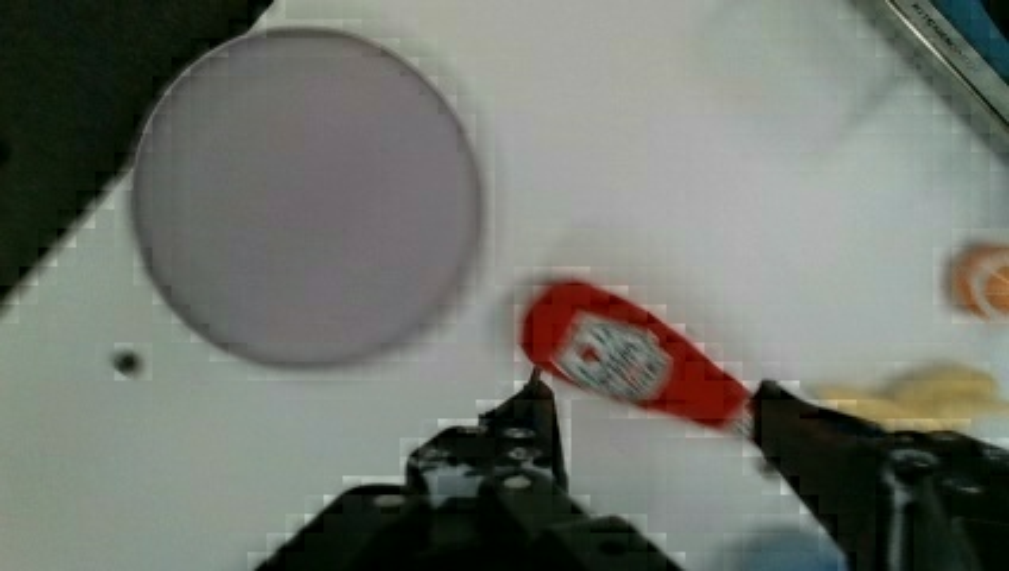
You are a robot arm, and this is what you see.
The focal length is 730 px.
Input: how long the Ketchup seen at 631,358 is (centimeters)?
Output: Approximately 16.4 centimeters
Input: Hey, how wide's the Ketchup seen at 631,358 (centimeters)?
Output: Approximately 6.4 centimeters
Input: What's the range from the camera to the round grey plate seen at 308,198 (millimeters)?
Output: Approximately 501 millimeters
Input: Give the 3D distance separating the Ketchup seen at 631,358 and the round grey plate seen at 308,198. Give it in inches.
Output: Approximately 9.8 inches
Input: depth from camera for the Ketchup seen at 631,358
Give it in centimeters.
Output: Approximately 51.4 centimeters
